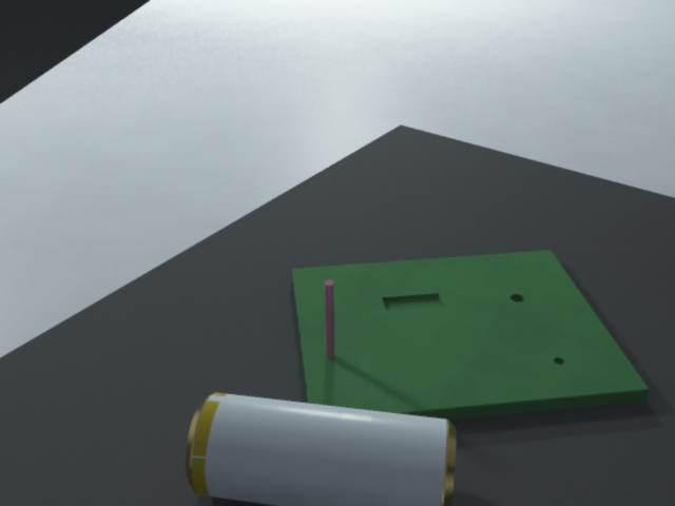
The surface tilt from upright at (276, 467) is 33°.
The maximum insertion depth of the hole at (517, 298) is 0.2 inches.
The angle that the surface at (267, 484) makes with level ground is 78°.
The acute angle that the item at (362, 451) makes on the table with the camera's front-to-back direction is 80°.
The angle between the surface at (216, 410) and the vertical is 88°.
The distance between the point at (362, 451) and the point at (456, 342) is 6.0 inches.
